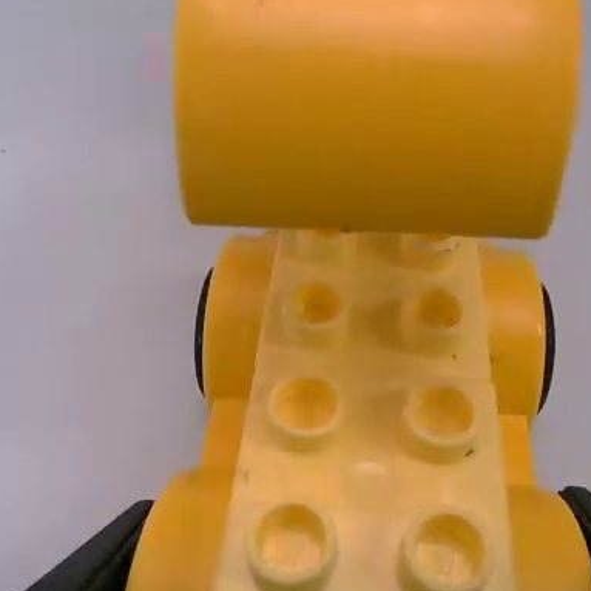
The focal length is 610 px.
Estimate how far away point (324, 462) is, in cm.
6.8
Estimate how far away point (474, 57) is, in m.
0.05
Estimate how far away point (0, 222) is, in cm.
15.8
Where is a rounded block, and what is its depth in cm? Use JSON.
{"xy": [378, 88], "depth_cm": 5.2}
